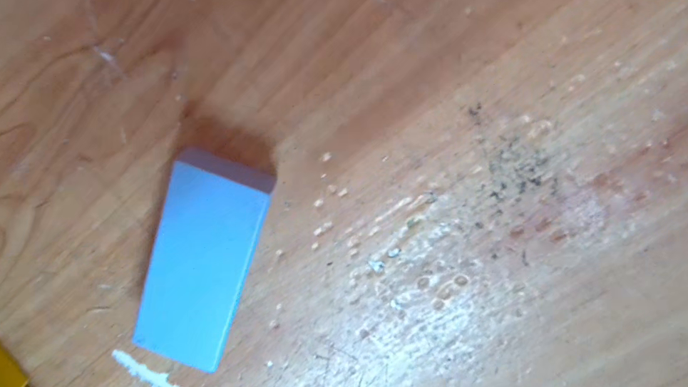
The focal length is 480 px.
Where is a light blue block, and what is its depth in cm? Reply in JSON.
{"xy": [219, 192], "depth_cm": 13.6}
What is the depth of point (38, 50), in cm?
14.6
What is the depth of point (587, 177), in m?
0.137
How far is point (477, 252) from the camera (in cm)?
14.7
